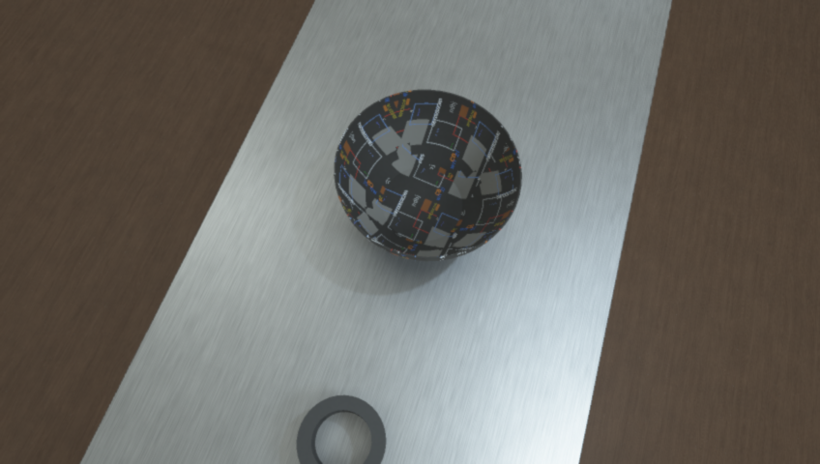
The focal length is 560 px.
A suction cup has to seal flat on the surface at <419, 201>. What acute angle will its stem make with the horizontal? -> 90°
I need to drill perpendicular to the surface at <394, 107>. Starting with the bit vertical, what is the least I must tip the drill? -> 74°
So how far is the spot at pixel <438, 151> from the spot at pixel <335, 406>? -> 41.4 cm
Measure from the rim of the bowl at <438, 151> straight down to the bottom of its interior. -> 11.8 cm
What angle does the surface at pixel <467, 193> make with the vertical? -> 42°
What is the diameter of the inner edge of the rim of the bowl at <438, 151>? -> 25.5 cm
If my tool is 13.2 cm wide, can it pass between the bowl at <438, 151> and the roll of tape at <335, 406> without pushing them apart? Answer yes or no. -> Yes
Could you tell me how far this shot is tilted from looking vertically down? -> 21°
